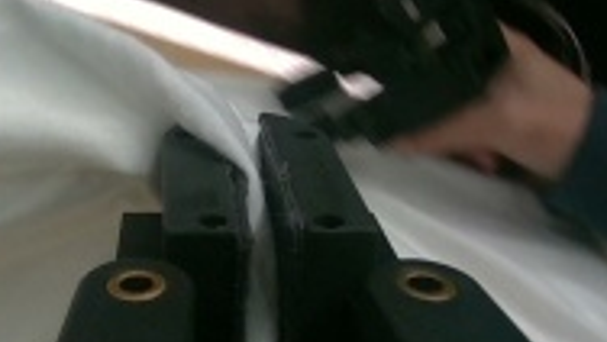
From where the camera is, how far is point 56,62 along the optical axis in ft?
0.476

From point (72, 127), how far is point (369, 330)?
0.086 m

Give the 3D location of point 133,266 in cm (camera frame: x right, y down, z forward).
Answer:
(-1.8, 1.0, 7.4)

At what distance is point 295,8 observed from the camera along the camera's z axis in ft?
4.154

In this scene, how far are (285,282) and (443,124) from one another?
1.002 feet

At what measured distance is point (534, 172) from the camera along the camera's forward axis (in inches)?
16.07

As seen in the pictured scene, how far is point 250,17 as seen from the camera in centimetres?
131.2

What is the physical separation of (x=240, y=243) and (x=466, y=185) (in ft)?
1.158

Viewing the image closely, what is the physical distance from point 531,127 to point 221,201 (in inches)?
12.74

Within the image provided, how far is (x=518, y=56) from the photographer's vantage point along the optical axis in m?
0.375

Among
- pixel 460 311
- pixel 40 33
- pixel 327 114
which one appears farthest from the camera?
pixel 327 114

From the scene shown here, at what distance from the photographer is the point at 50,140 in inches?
5.45

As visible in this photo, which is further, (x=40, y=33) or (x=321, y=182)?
(x=40, y=33)

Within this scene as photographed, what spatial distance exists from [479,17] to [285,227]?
0.988ft

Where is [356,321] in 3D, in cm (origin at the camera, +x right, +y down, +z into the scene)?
(0.5, 1.6, 7.8)

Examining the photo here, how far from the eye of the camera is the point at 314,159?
9.8 cm

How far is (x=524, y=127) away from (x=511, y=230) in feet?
0.186

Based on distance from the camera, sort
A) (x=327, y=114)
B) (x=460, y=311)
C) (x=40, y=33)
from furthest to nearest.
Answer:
(x=327, y=114)
(x=40, y=33)
(x=460, y=311)

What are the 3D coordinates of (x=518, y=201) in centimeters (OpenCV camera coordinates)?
(11.7, 1.7, 42.0)

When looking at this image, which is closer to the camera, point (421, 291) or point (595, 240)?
point (421, 291)

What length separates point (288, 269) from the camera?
82mm

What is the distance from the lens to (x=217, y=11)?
132.8 cm

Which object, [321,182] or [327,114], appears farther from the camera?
[327,114]
